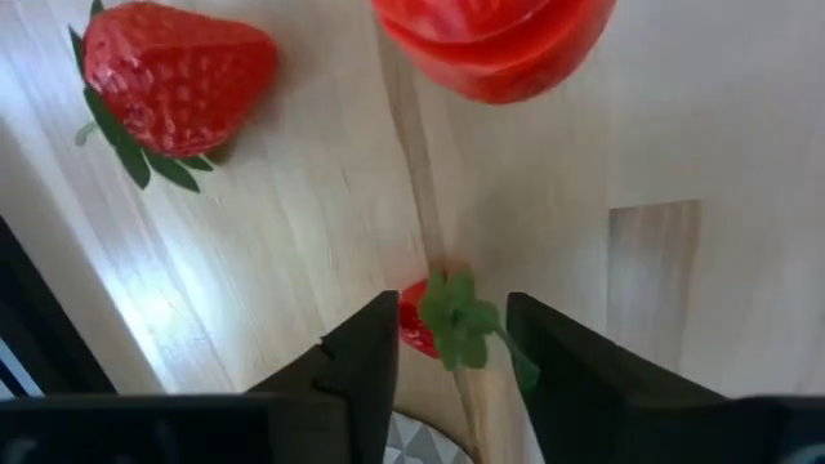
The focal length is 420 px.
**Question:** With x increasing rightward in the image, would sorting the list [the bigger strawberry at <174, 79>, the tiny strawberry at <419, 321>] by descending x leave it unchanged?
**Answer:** No

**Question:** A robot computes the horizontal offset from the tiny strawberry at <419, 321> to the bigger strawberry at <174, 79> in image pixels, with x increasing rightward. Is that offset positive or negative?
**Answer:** Negative

